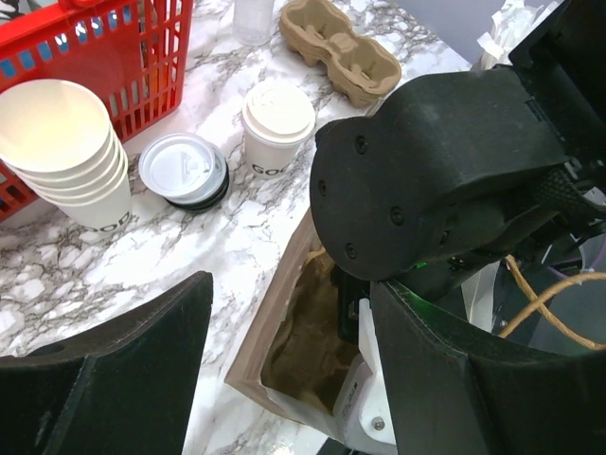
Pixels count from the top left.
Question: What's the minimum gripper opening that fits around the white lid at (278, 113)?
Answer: 8.4 centimeters

